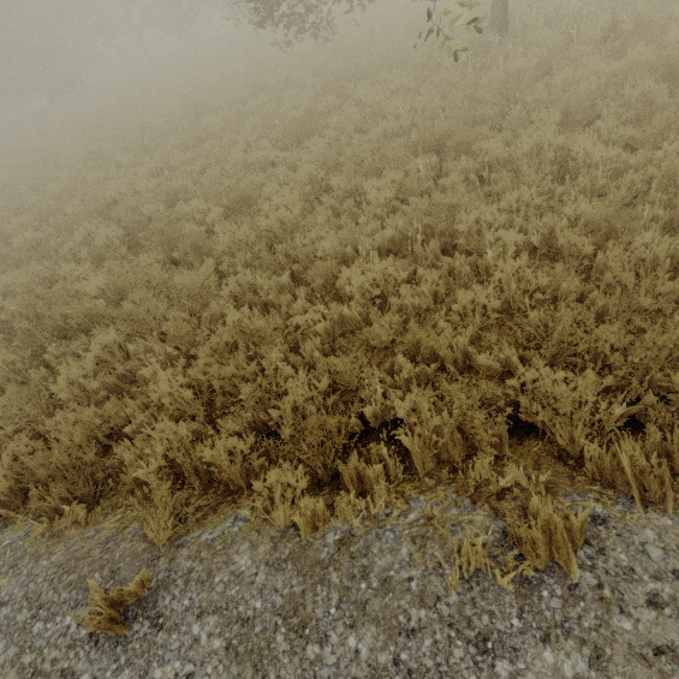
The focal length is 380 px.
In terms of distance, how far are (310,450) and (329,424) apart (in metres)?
0.44

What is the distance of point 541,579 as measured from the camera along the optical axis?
2124 mm

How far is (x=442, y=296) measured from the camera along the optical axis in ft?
14.6

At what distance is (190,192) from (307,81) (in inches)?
279

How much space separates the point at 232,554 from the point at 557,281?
12.8ft

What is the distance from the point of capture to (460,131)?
6.65 m

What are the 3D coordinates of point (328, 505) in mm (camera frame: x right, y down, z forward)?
(-82, 1248, 2927)

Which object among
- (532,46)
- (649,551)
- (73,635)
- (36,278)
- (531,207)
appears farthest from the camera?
(532,46)

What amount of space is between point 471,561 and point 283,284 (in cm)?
399

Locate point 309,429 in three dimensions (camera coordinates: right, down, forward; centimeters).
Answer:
(-25, 74, 317)

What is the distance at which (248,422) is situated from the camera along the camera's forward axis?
12.3 feet

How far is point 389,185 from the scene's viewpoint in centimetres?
597

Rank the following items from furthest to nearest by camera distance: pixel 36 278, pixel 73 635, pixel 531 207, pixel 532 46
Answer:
pixel 532 46, pixel 36 278, pixel 531 207, pixel 73 635

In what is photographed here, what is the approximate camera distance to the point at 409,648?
6.83 ft

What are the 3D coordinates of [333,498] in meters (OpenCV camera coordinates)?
(-0.05, 1.26, 3.09)

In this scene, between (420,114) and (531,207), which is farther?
(420,114)

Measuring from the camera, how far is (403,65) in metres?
11.3

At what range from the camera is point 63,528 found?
132 inches

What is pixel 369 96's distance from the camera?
9.11 m

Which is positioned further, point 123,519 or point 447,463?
point 123,519

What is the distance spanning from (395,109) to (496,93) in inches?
84.3

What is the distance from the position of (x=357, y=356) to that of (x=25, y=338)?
4.86 meters

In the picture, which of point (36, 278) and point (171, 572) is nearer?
point (171, 572)
